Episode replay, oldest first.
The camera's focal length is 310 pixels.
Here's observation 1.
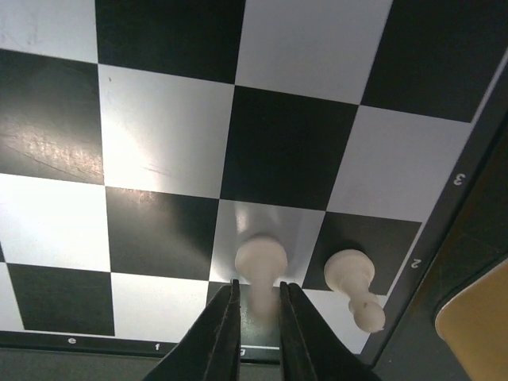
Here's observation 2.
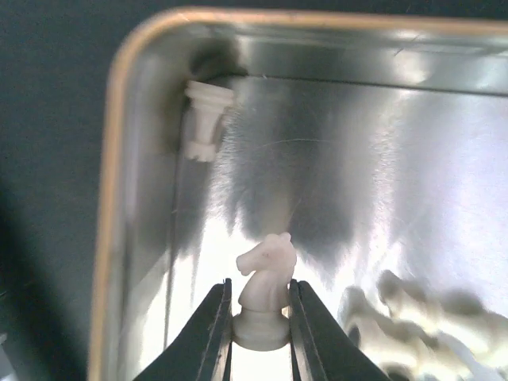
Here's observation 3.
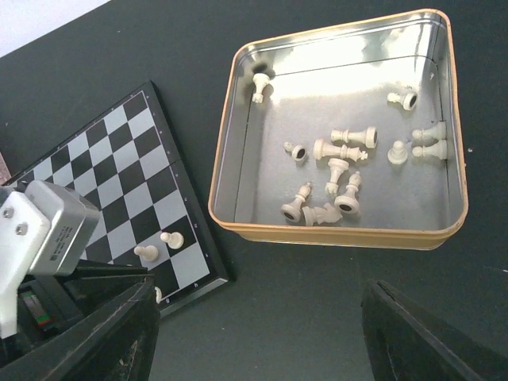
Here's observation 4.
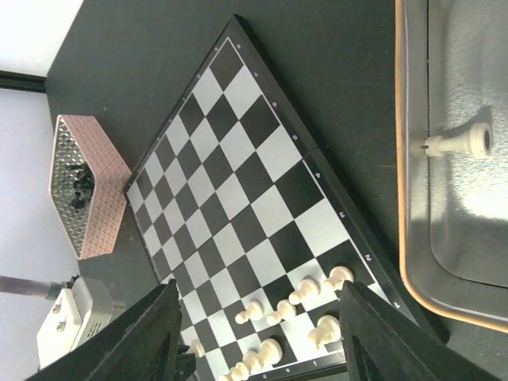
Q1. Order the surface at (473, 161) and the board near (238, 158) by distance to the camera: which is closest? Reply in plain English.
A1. Looks like the surface at (473, 161).

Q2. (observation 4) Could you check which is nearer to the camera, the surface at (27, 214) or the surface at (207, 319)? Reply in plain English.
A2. The closer one is the surface at (207, 319).

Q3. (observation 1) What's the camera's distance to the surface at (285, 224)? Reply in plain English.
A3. Roughly 9.3 cm.

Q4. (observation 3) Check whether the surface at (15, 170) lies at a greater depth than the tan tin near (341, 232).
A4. Yes

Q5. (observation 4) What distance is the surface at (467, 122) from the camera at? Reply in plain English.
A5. Roughly 16.4 cm.

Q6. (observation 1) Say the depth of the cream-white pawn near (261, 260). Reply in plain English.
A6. About 9.0 cm from the camera.

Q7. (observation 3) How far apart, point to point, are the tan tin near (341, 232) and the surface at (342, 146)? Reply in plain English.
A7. Close to 9.0 cm.

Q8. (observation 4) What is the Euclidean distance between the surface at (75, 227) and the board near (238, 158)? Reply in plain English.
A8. Looks like 40.7 cm.

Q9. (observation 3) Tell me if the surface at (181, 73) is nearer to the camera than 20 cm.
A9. No

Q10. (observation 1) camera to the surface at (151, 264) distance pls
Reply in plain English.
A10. It's roughly 9.8 cm from the lens.

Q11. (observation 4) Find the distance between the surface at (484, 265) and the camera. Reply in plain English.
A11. About 16.6 cm.

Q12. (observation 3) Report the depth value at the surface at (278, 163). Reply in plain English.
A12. The surface at (278, 163) sits about 30.2 cm away.

